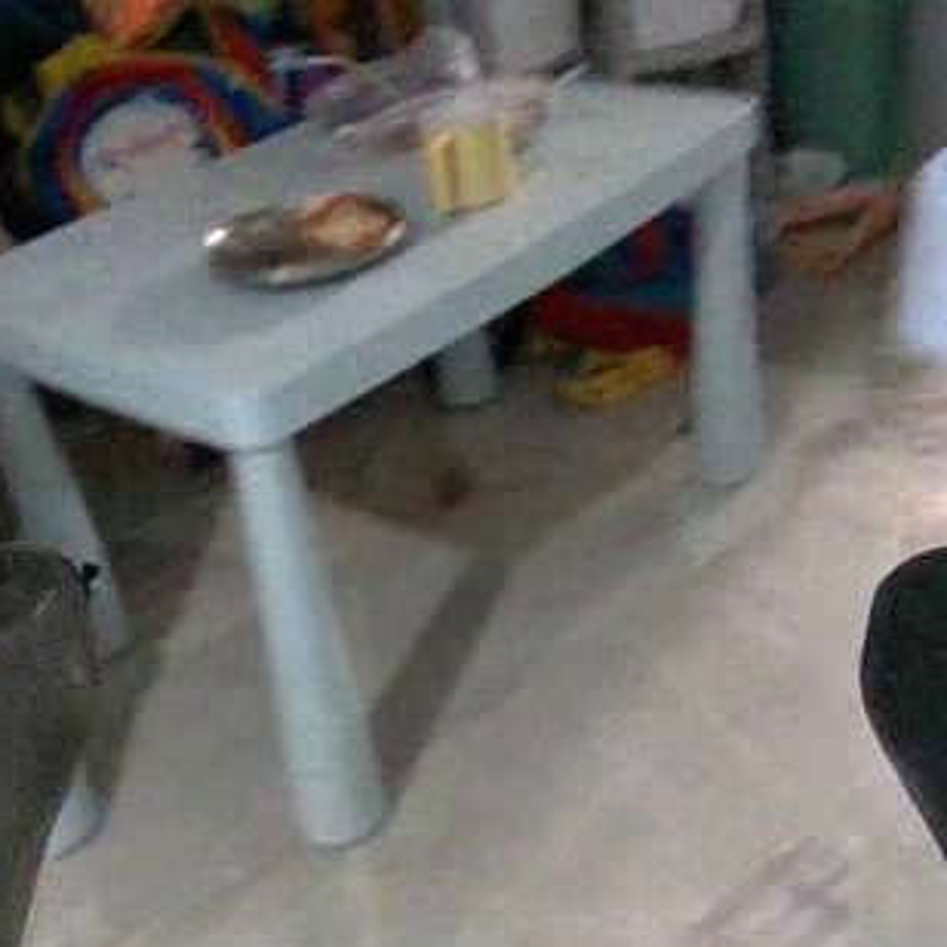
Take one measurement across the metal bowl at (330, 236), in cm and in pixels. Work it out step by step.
Real size ≈ 16.9 cm
Endpoints: (213, 261), (406, 220)
Size in the image = √((406 − 213)² + (261 − 220)²) = 197 px
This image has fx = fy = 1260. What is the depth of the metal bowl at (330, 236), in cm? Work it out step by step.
Depth = focal length × real size / size in the image = 1260 × 16.9 / 197 = 108.1 cm
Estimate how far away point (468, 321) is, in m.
1.017
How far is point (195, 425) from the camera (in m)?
0.925
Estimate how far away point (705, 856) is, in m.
1.053
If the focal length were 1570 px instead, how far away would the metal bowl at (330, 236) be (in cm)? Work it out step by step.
Depth = focal length × real size / size in the image = 1570 × 16.9 / 197 = 134.7 cm
